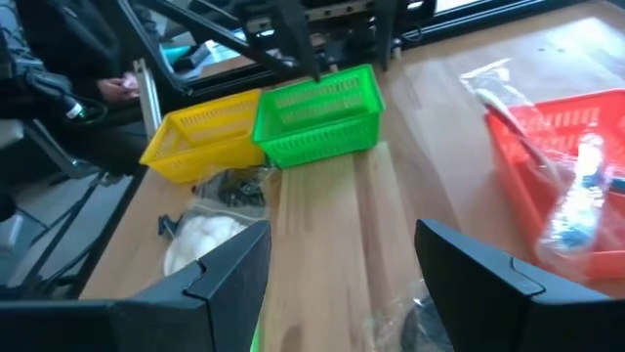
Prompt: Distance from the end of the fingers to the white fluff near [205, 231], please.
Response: Around 24.5 centimeters to the white fluff near [205, 231].

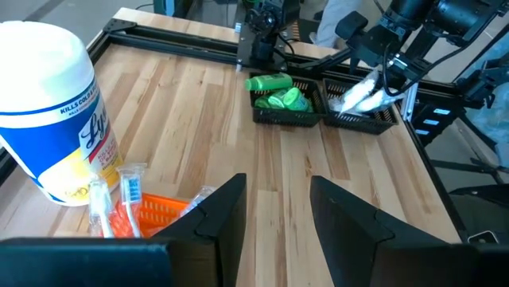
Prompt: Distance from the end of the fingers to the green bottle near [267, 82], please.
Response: Around 41.5 centimeters to the green bottle near [267, 82].

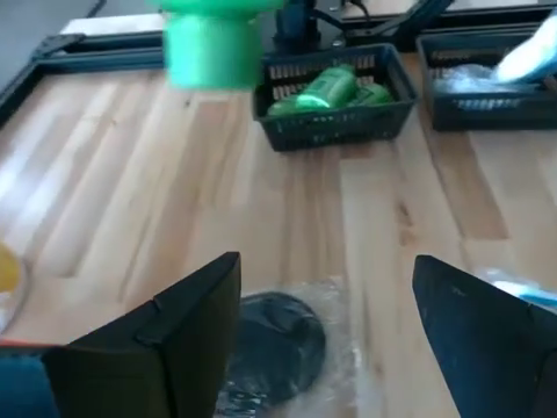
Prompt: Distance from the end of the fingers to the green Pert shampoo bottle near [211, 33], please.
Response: Around 7.3 centimeters to the green Pert shampoo bottle near [211, 33].

